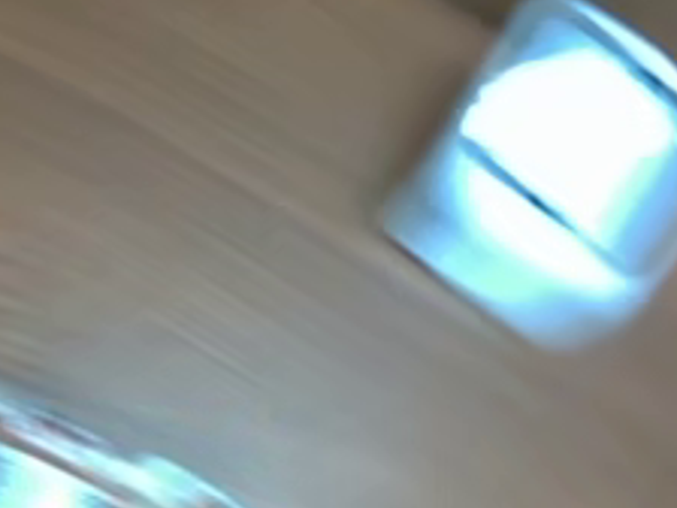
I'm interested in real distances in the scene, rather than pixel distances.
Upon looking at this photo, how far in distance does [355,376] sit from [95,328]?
0.450 ft

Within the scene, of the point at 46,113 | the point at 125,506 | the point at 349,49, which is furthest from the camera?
the point at 349,49

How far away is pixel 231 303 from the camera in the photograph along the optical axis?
50.2 cm

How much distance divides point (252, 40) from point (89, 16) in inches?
3.52

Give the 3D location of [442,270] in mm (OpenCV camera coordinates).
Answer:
(52, 10, 547)

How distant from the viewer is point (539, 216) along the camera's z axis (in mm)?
509

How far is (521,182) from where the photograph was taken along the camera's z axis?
0.507 m

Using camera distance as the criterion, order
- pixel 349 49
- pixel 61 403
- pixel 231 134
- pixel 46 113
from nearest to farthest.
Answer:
pixel 61 403
pixel 46 113
pixel 231 134
pixel 349 49

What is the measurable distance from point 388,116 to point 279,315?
0.133 metres

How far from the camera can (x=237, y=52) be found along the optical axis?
21.42 inches

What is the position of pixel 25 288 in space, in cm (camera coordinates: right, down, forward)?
(-15.1, 1.6, 46.2)

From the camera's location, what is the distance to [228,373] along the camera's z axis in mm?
491

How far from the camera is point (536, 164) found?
0.509 meters

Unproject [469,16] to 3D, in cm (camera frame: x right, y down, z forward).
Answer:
(6.9, -13.3, 61.0)

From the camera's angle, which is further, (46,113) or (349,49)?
(349,49)

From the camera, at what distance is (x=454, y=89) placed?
0.592 metres

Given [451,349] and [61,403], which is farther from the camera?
[451,349]

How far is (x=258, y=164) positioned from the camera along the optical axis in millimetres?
530

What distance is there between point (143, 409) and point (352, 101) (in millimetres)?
208

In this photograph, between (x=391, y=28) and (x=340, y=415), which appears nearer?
(x=340, y=415)

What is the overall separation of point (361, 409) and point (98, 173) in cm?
18.0

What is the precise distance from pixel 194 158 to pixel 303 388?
0.131 metres

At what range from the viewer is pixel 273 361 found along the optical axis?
503mm
